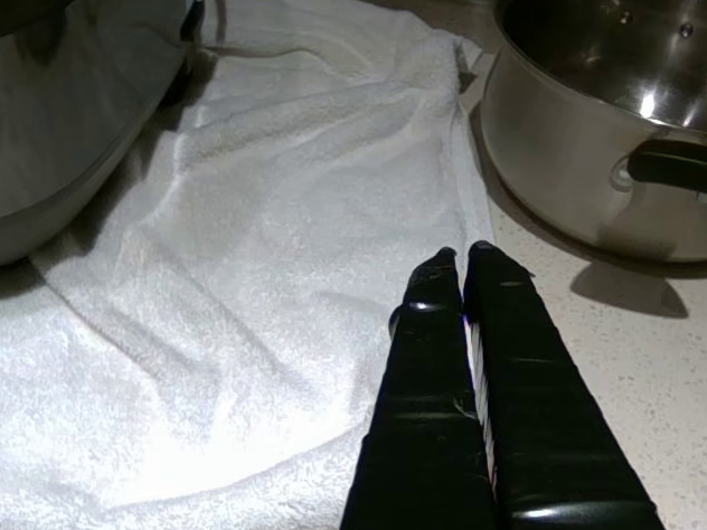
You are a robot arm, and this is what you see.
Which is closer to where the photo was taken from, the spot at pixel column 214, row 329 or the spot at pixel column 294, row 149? That would be the spot at pixel column 214, row 329.
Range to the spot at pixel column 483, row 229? I'd estimate 478 millimeters.
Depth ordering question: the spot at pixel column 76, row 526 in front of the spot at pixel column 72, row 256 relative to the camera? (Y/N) Y
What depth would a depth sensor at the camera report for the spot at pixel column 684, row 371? That's 398 millimeters.
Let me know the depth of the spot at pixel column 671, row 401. Depth: 380 millimeters.
